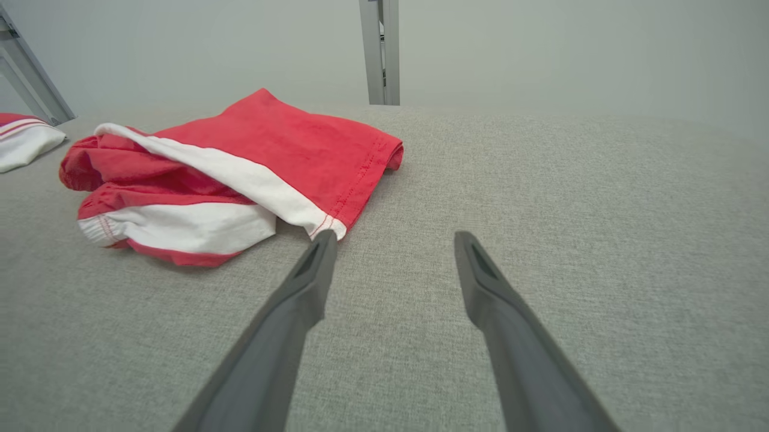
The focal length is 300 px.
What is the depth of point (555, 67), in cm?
59.4
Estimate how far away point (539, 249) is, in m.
0.19
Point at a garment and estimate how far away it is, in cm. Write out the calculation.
Location: (193, 183)
Edges: (78, 211), (401, 142)
Size in the image = √((401 - 78)² + (211 - 142)²) = 330 px
Real size ≈ 23.2 cm
Depth = focal length × real size / size in the image = 300 × 23.2 / 330 = 21.1 cm
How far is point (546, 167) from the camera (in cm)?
26.0
